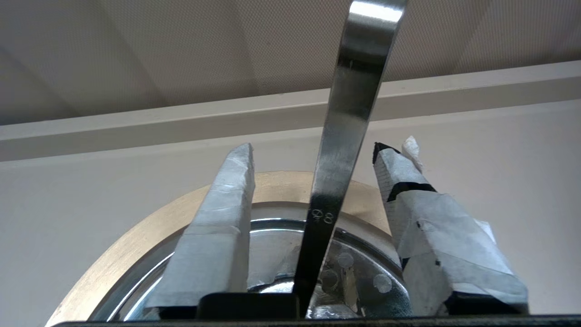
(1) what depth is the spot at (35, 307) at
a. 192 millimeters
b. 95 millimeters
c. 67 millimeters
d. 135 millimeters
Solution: a.
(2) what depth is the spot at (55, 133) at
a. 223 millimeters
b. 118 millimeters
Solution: a.
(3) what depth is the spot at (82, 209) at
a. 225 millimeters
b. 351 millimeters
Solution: a.
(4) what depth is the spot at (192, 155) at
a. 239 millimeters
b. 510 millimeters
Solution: a.
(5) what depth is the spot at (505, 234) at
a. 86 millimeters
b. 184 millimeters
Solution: b.
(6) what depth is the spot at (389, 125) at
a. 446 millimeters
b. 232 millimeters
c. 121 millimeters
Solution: b.
